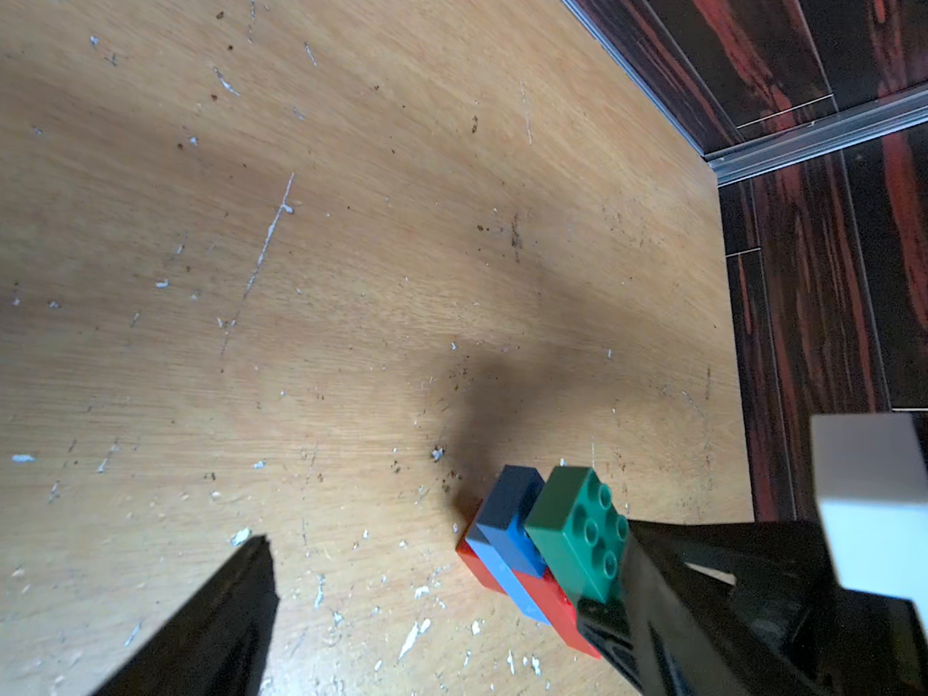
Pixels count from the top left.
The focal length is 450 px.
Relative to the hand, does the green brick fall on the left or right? Right
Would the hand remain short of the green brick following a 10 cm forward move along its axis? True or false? False
